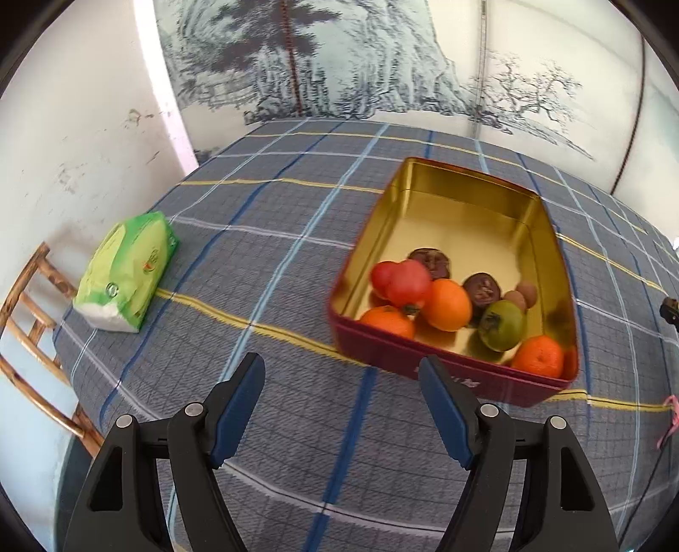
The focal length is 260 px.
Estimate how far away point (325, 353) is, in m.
0.186
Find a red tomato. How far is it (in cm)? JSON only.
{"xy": [380, 274], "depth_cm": 19.5}
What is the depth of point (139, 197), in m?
0.710
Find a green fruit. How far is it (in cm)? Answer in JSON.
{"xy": [503, 321], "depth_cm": 15.5}
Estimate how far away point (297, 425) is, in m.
0.153
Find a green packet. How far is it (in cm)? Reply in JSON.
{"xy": [119, 284], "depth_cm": 18.6}
